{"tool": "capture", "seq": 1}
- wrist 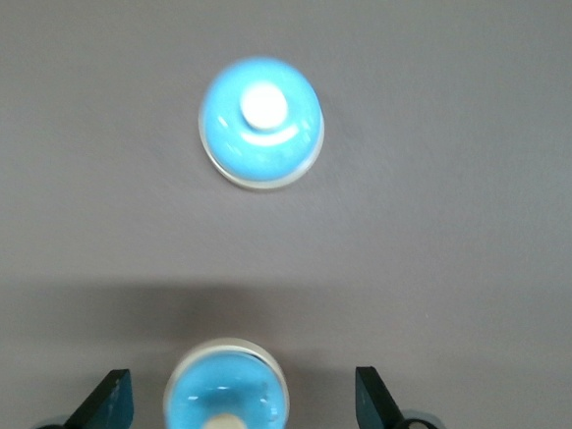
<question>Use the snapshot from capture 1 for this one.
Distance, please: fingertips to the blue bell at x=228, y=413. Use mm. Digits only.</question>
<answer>22</answer>
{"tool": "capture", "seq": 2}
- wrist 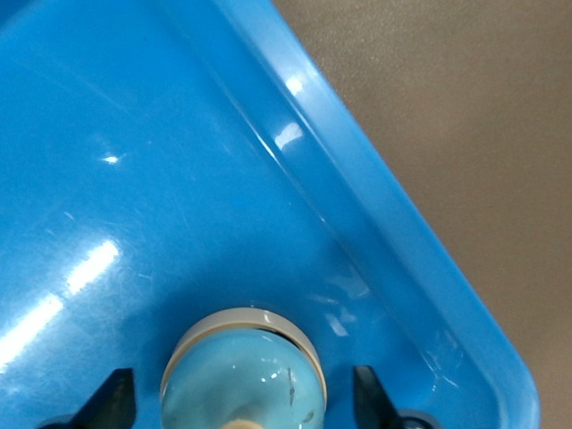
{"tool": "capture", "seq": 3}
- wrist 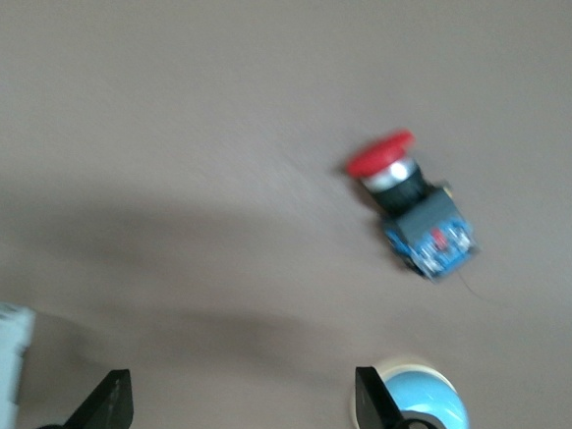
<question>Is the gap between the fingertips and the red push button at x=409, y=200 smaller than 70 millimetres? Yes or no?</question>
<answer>no</answer>
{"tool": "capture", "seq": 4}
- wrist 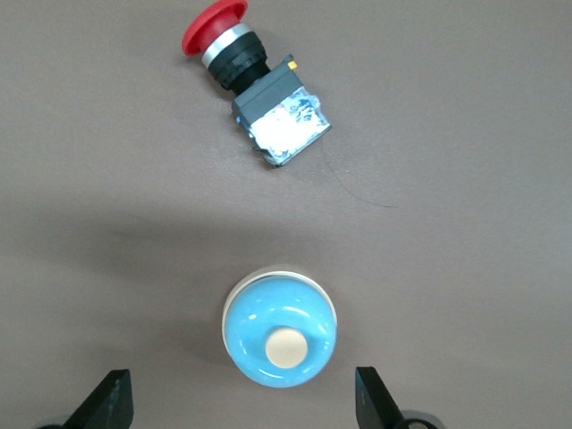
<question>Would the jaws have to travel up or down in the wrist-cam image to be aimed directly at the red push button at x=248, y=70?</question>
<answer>up</answer>
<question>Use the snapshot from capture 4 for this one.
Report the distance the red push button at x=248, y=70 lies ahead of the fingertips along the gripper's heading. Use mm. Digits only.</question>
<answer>33</answer>
